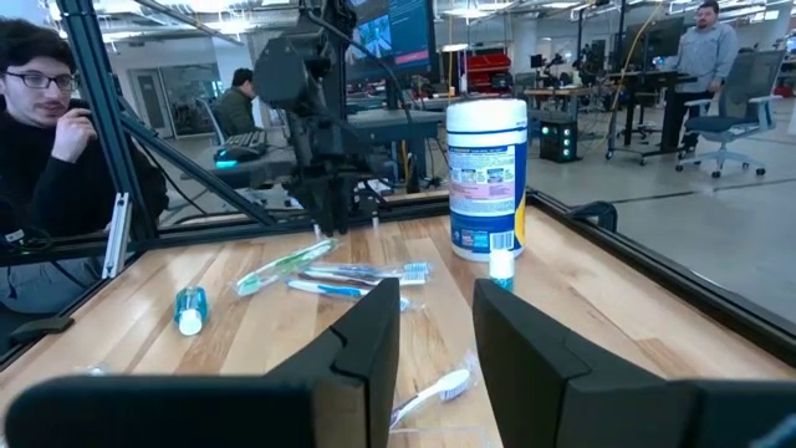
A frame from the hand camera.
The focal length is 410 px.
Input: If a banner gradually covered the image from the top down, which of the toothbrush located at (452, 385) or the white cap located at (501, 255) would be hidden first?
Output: The white cap.
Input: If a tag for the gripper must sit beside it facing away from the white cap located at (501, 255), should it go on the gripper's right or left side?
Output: Left.
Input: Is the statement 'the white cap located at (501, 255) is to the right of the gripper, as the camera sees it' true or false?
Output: True.
